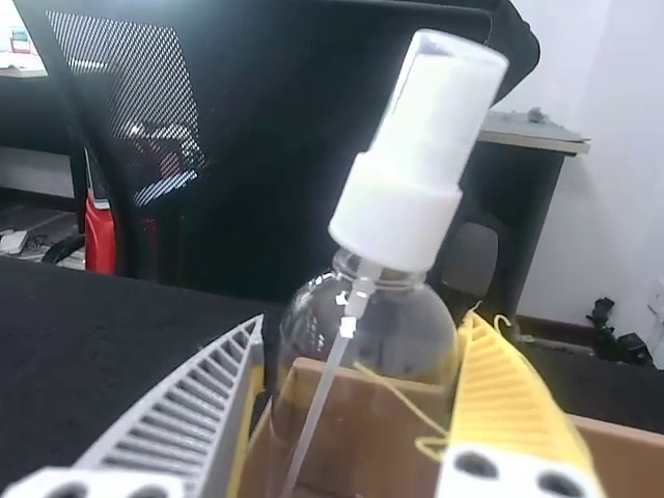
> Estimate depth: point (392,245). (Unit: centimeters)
10.1 cm
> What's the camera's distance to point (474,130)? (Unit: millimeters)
98 mm
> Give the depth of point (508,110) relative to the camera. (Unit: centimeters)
135.7 cm
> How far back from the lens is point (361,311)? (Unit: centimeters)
10.2 cm
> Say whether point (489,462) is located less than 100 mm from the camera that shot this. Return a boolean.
True
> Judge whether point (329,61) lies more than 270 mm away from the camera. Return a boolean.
True
